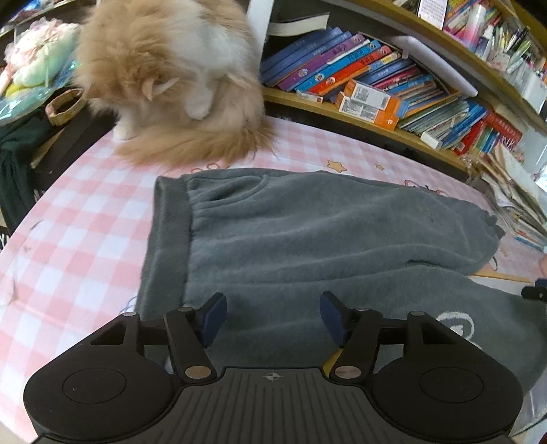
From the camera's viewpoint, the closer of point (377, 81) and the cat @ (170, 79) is the cat @ (170, 79).
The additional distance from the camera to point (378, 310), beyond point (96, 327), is 44 mm.
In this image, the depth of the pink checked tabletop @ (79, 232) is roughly 200 mm.
